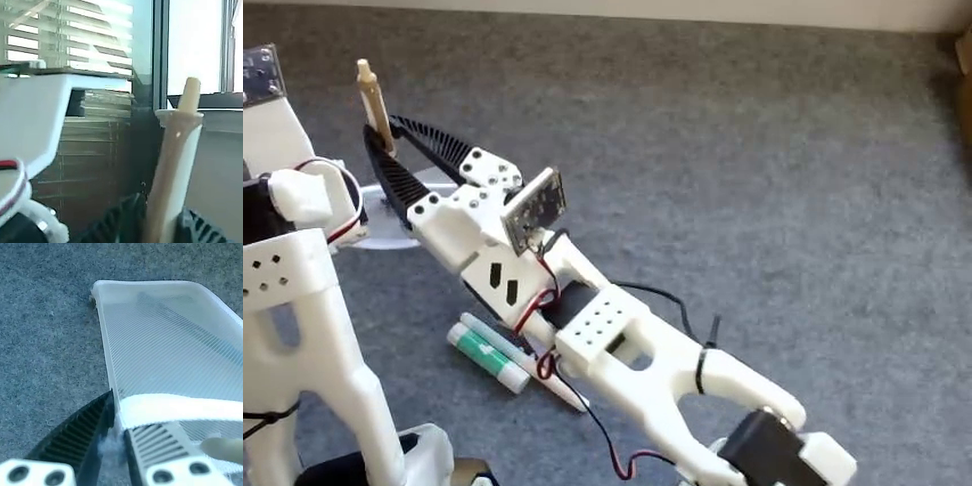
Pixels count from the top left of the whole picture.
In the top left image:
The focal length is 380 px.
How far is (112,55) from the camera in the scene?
0.685 m

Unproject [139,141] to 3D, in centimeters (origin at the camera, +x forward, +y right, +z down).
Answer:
(70.3, 3.2, 3.7)

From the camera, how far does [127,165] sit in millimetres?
702

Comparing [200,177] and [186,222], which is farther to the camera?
[200,177]

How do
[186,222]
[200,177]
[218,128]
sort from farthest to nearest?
[200,177]
[218,128]
[186,222]

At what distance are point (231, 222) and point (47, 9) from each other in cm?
43.6

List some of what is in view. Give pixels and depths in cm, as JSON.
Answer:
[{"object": "blinds", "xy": [4, 13], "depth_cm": 59.8}, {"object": "pen", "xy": [165, 181], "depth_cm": 12.2}]

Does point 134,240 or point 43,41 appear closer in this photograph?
point 134,240

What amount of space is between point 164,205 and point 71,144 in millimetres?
540

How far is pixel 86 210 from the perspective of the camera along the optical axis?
66.9 centimetres

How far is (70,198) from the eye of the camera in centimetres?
65.4

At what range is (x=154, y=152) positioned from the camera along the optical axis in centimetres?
69.1

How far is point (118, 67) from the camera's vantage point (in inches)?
27.21

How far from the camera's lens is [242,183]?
52.4cm

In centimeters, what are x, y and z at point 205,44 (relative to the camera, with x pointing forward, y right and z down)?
(75.8, 16.9, -15.7)

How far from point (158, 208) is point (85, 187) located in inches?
21.93

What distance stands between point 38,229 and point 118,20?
1.993 ft

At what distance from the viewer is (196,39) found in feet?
2.448
